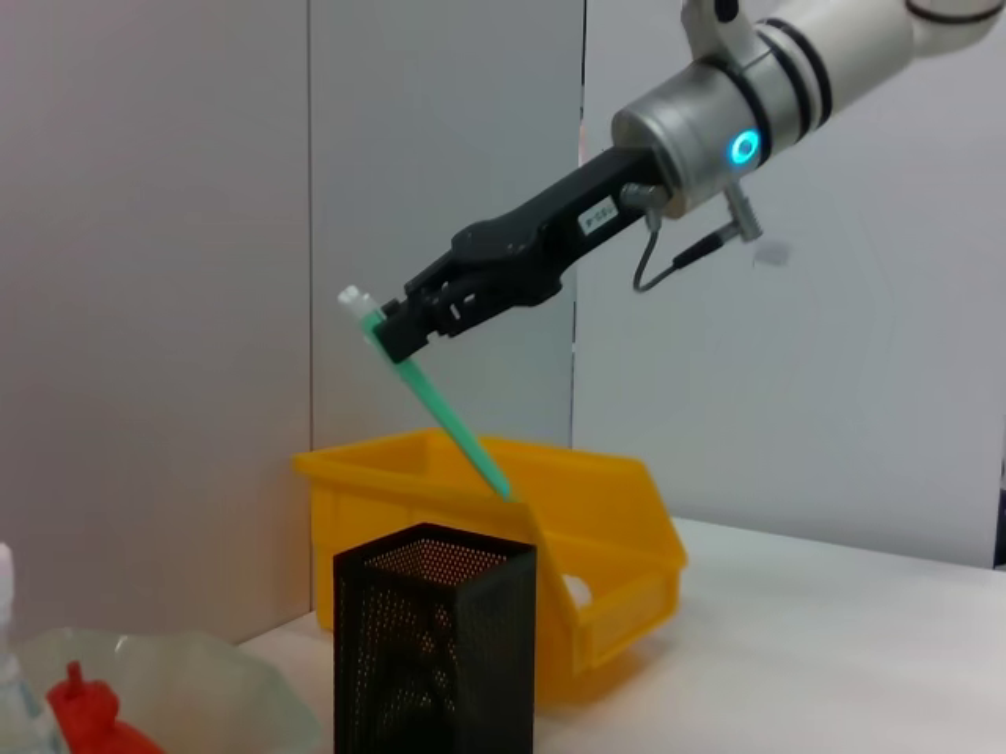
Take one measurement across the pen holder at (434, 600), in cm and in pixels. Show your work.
Actual span ≈ 9.5 cm
Edge pixels: (337, 639), (533, 639)
Span in the image = 533 - 337 = 196 px
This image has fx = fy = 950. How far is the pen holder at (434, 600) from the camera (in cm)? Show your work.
Distance from the camera = focal length * actual span / span in the image = 950 * 9.5 / 196 = 46.0 cm
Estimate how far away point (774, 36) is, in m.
0.422
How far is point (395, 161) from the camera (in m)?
0.707
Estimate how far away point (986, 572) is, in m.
0.799
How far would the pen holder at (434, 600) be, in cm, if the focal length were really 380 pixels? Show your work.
Distance from the camera = focal length * actual span / span in the image = 380 * 9.5 / 196 = 18.4 cm
